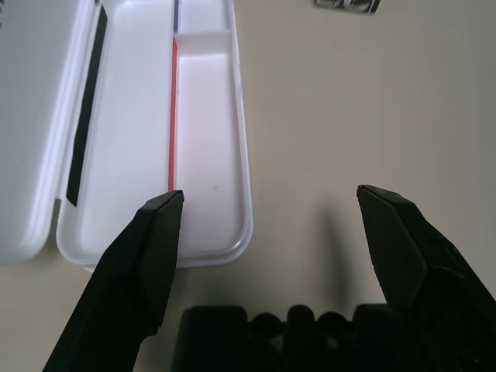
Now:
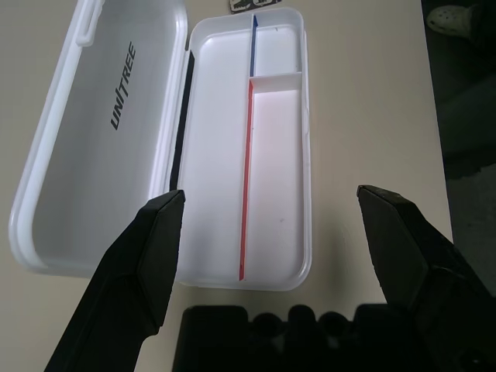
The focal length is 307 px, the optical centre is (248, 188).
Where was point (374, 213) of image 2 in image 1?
on the gripper
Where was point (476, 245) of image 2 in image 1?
hidden
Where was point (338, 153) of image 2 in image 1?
hidden
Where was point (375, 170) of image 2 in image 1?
hidden
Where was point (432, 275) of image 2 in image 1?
on the gripper
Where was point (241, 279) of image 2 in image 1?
hidden
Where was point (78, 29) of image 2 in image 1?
out of view
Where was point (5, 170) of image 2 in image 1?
out of view
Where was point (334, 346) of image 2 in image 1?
on the gripper
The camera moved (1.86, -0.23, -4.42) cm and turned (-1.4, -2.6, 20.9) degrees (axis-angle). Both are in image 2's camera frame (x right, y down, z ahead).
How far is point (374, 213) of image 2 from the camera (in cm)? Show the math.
Same point in image 1: it moves with the camera, so can't triangulate
Depth by eye ≈ 10.7 cm
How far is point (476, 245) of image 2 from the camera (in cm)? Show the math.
Same point in image 1: hidden, so can't triangulate
Depth by eye ≈ 67.3 cm
